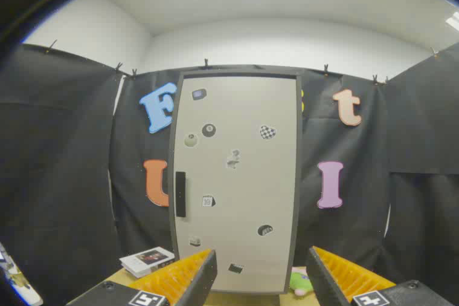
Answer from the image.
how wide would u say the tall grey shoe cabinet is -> Around 42 centimetres.
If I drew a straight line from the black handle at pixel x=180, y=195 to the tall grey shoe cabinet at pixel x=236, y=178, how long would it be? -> Around 18 centimetres.
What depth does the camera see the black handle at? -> Around 57 centimetres.
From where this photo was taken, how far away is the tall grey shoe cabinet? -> Around 58 centimetres.
